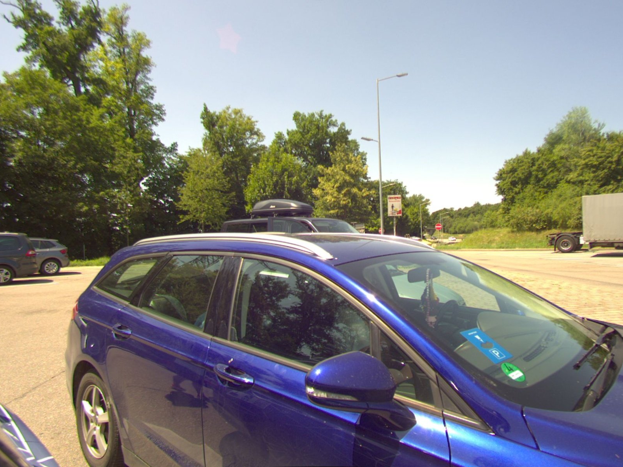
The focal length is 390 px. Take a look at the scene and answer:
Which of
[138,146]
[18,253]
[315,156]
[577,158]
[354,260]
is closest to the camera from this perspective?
[354,260]

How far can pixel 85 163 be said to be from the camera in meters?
25.9

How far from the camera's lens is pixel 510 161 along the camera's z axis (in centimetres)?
4932

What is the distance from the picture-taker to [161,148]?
43.4 meters

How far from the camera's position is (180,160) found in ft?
158

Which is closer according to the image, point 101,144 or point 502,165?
point 101,144

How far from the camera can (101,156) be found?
27419 mm

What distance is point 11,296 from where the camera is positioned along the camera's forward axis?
1047cm

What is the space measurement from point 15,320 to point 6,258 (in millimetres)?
7371

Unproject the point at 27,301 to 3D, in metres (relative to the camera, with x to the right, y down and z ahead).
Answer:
(-6.90, 1.60, 9.66)

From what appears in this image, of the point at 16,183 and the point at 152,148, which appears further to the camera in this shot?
the point at 152,148

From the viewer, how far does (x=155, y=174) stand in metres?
39.2

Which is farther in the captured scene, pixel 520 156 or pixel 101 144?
pixel 520 156

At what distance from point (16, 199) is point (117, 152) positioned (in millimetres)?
7409

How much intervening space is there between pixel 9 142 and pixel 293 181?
808 inches

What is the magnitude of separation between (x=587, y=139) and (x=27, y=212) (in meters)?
51.1

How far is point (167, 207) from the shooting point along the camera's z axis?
4192cm

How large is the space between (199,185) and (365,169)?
46.4 ft

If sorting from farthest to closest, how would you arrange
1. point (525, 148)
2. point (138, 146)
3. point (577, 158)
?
point (525, 148)
point (577, 158)
point (138, 146)

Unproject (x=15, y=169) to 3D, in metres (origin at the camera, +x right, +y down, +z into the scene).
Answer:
(-17.78, -3.72, 23.86)

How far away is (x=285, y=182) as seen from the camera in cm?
3466

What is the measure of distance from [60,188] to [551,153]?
5254cm

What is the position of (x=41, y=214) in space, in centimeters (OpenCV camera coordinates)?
(-1676, -116, 2463)
